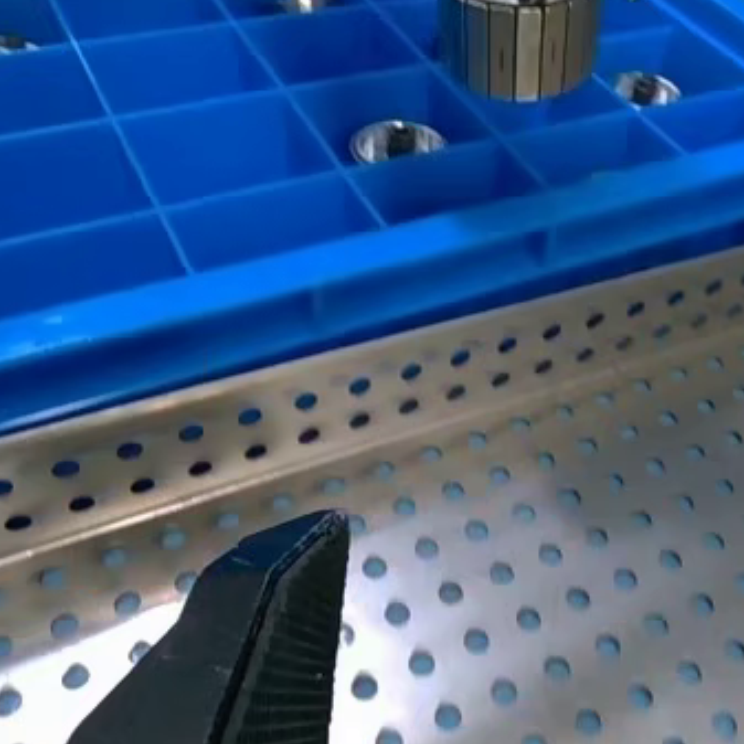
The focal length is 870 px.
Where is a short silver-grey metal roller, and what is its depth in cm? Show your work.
Location: (513, 47)
Edges: (439, 22), (598, 16)
Span in pixels = √((598 − 439)² + (22 − 16)²) = 159 px
Actual span ≈ 3.6 cm
Depth = focal length × actual span / span in pixels = 870 × 3.6 / 159 = 19.7 cm
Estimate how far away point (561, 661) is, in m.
0.210
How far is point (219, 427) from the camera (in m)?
0.213
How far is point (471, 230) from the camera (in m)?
0.224
